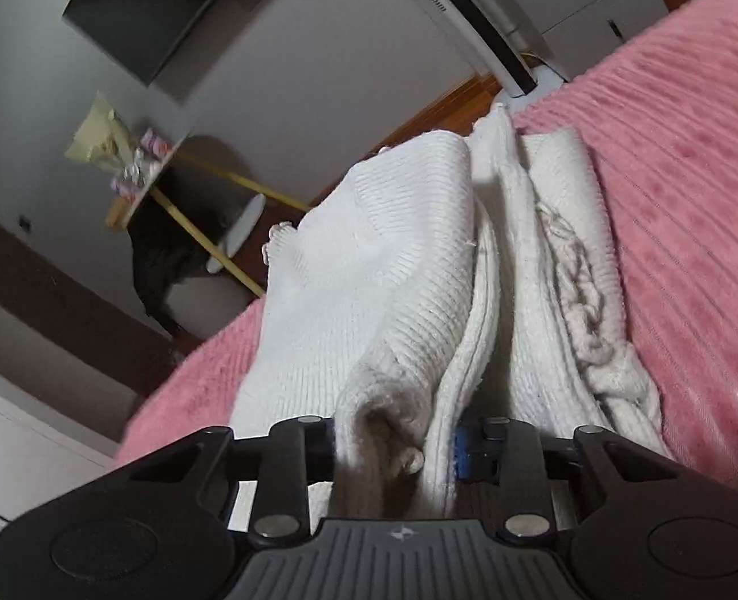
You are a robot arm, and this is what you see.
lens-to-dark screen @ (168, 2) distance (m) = 1.11
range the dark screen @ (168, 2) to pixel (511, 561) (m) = 1.69
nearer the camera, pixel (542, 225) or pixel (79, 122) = pixel (542, 225)
